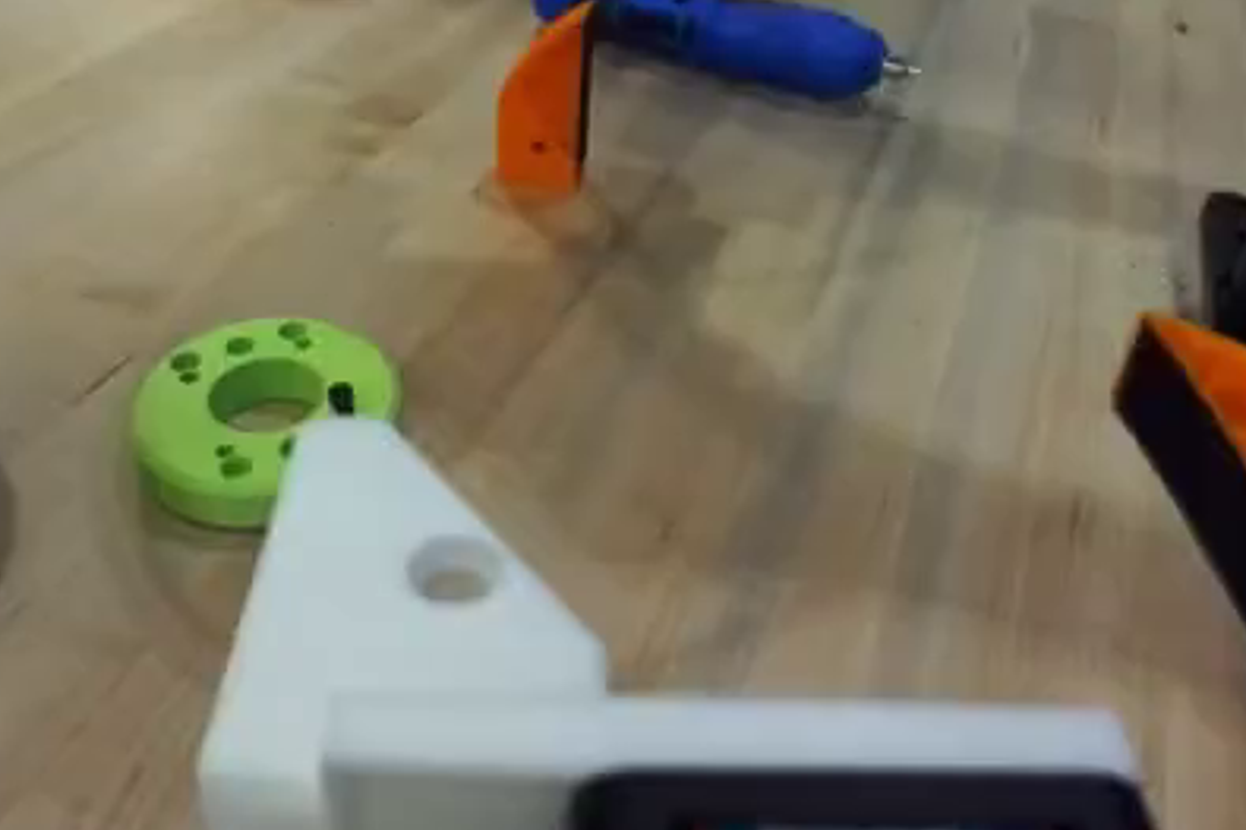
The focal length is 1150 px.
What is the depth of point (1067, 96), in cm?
65.8
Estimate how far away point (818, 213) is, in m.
0.537
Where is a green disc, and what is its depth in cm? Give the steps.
Pixel: (260, 361)
Opposite edges: (152, 492), (344, 332)
Span in the image = sqrt((344 - 152)^2 + (492 - 332)^2) = 250 px
Actual span ≈ 8.5 cm
Depth = focal length * actual span / span in the image = 1150 * 8.5 / 250 = 39.1 cm
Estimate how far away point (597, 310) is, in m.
0.468
